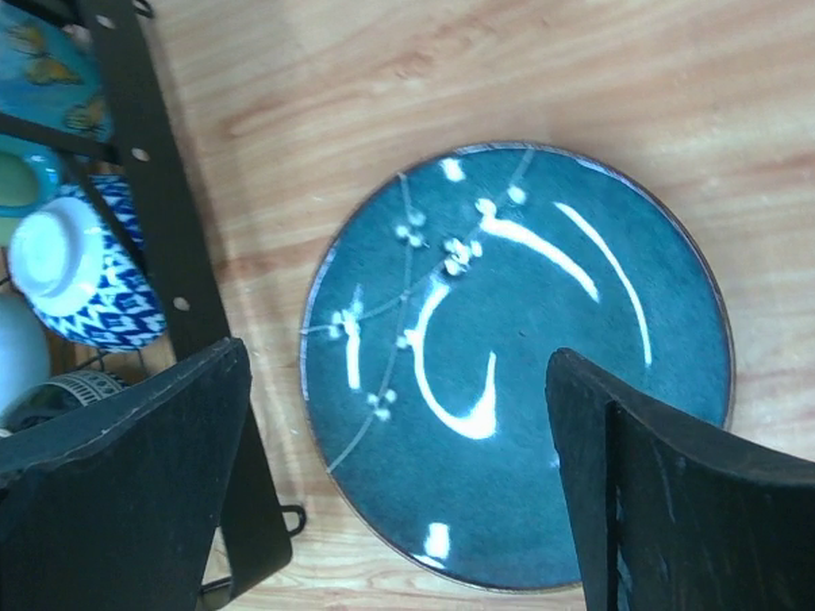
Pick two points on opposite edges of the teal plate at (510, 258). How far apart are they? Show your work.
Real span ~ 20.9 cm
Edges: (358, 512), (651, 198)
Span in the image = sqrt((651 - 358)**2 + (512 - 198)**2) = 429 px
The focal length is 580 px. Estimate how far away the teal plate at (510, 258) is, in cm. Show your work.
Distance = focal length * real span / span in the image = 580 * 20.9 / 429 = 28.3 cm
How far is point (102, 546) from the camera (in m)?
0.081
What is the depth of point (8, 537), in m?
0.063
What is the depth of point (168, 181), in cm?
34.8
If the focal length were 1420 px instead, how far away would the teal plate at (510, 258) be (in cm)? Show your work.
Distance = focal length * real span / span in the image = 1420 * 20.9 / 429 = 69.2 cm
